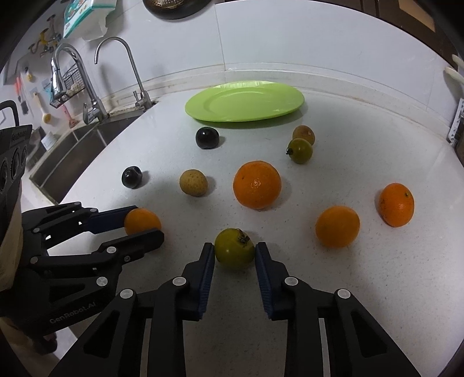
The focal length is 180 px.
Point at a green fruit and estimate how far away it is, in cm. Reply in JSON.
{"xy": [233, 246], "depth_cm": 11.1}
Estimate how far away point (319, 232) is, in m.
0.120
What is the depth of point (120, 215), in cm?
13.7
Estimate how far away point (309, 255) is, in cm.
12.5
